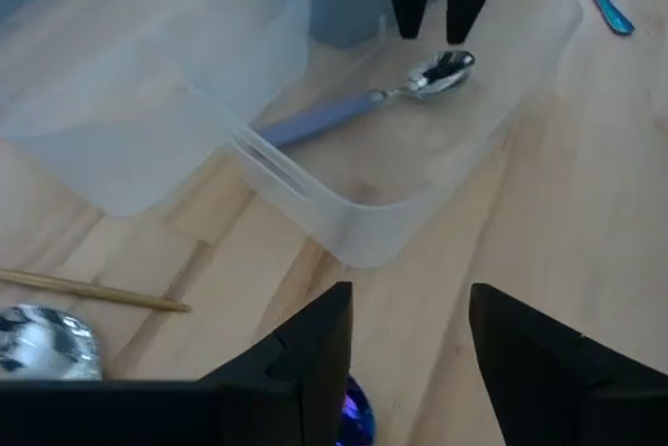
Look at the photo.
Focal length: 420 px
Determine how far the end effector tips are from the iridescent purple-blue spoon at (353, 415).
It's 97 millimetres.
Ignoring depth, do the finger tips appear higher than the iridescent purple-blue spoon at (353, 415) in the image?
Yes.
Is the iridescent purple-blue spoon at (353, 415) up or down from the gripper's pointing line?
Go down.
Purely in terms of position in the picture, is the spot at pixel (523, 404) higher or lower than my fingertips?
The spot at pixel (523, 404) is lower in the picture.
